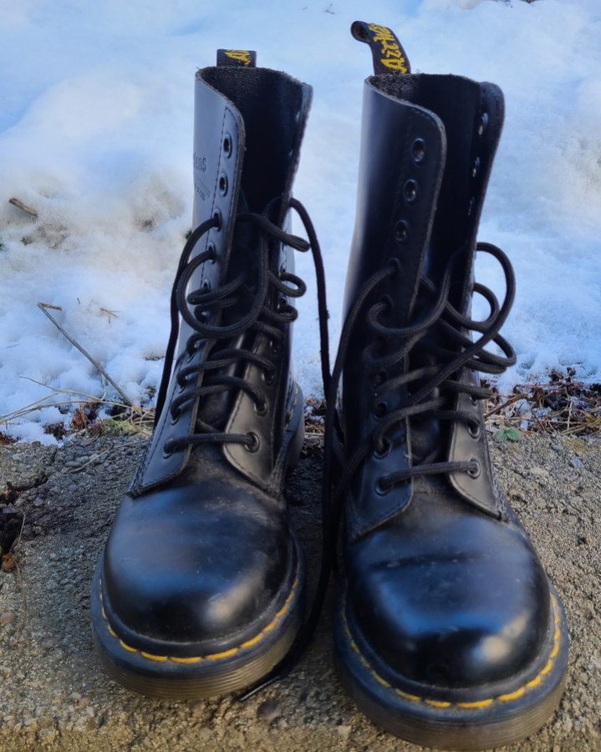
teleop here, will the boot toe cap seen at (453, 613) fit between the pads at 7 in open?
(1) Yes (2) No
1
teleop here, will the boot sole seen at (218, 663) fit between the pads at 3 in open?
(1) Yes (2) No
2
From the image, estimate how long the dr. martens boot seen at (217, 416) really is.
(1) 51.2 in (2) 25.6 in (3) 102.4 in (4) 12.8 in
4
Quick check: how far is the boot toe cap seen at (453, 613) from the leather upper seen at (450, 521)?
(1) 6.8 in (2) 3.8 in (3) 2.1 in
3
Tell me the distance between the boot tongue seen at (230, 316) and the boot sole seen at (218, 663).
(1) 32.8 in (2) 69.3 in (3) 7.4 in (4) 15.5 in
3
Length of the leather upper seen at (450, 521) (longest side)?
(1) 5.2 in (2) 11.6 in (3) 7.7 in (4) 3.5 in
2
